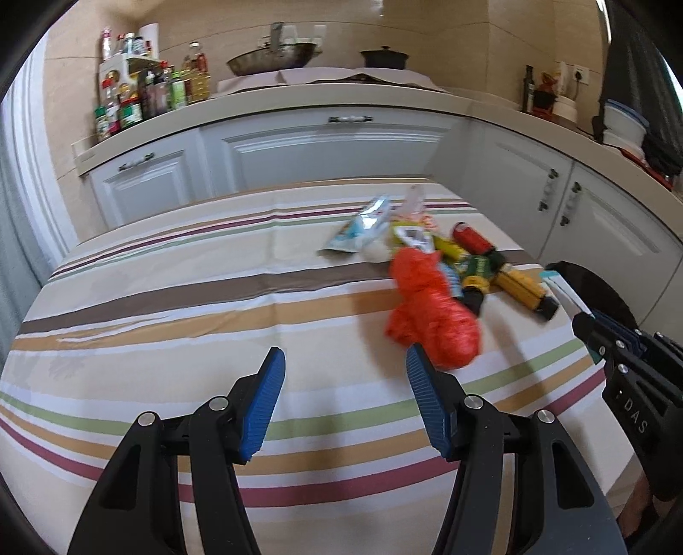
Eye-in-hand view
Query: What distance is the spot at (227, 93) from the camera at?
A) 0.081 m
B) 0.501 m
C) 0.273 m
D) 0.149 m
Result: B
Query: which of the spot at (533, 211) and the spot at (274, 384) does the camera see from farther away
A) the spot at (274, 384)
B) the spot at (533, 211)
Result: B
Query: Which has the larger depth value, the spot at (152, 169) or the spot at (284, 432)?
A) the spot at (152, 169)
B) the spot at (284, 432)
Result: A
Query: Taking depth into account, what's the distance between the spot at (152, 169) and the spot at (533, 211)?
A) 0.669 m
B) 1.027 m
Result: B
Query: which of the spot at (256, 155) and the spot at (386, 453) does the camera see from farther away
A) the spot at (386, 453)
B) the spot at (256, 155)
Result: B
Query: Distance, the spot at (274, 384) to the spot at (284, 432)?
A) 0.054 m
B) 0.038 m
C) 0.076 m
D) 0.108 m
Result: A
